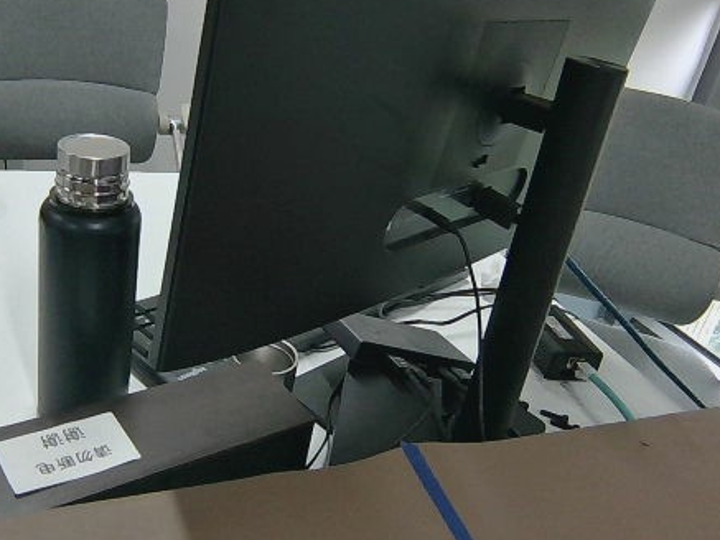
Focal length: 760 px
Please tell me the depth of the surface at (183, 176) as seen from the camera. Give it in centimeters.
38.6

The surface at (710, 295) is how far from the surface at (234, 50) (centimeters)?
137.8

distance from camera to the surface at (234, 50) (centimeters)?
35.8

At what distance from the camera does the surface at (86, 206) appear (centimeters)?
50.3

